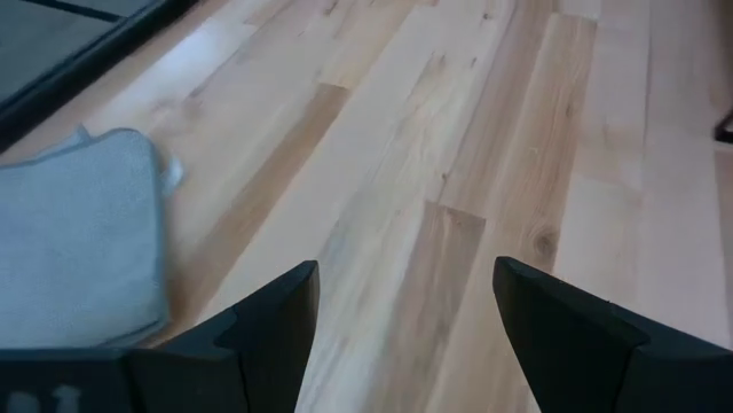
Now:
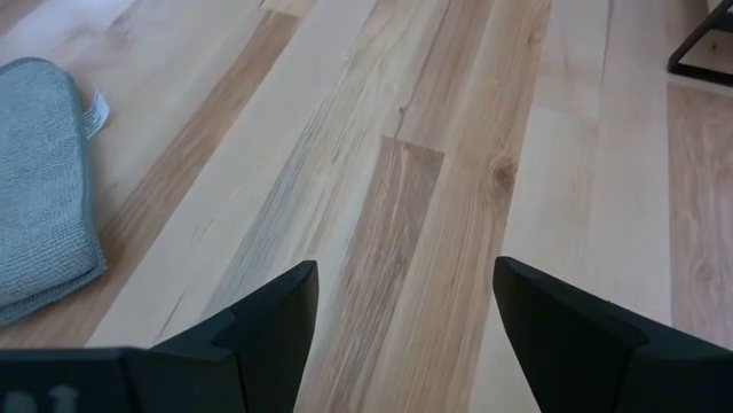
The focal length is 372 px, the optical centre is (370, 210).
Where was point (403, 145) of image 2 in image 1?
[446, 210]
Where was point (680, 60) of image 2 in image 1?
[727, 128]
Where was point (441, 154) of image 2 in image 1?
[482, 219]
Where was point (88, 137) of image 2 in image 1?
[164, 196]
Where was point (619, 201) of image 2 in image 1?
[667, 273]
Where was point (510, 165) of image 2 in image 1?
[552, 233]
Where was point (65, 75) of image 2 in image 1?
[148, 142]
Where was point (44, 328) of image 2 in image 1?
hidden
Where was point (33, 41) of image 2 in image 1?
[125, 113]
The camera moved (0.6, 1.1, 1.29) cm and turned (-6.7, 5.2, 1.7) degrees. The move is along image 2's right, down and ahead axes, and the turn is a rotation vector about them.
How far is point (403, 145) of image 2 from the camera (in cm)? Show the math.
In image 1: (446, 210)
Lens distortion: small
With the camera's turn undone = (446, 210) rotated by (6.7, -5.2, -1.7) degrees = (411, 165)
Shift in y = 165 - 145 = 20 px
Pixels from centre = 165 - 210 = -45 px
Depth = (focal length · move down - pixels from centre · move ahead) / shift = (372 · 1.1 - (-45) · 1.29) / 20 = (409.2 - (-58.05)) / 20 = 467.25 / 20 = 23.4 cm
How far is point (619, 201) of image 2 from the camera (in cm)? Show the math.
In image 1: (667, 273)
Lens distortion: small
With the camera's turn undone = (667, 273) rotated by (6.7, -5.2, -1.7) degrees = (613, 219)
Shift in y = 219 - 201 = 18 px
Pixels from centre = 219 - 210 = 9 px
Depth = (focal length · move down - pixels from centre · move ahead) / shift = (372 · 1.1 - 9 · 1.29) / 18 = (409.2 - 11.61) / 18 = 397.59 / 18 = 22.1 cm
